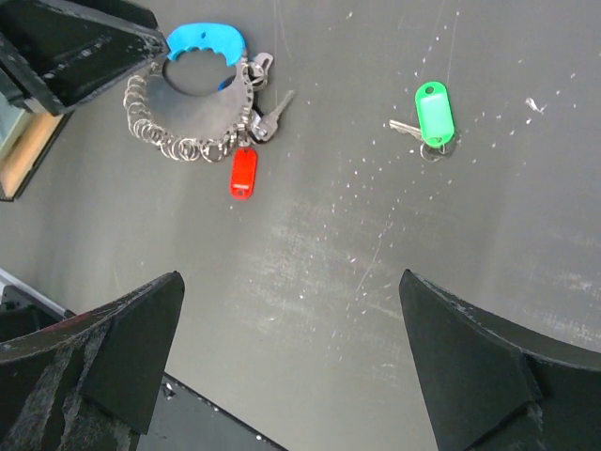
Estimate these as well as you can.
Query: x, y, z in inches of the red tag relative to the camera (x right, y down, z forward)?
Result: (-2.1, -2.0, 13.6)
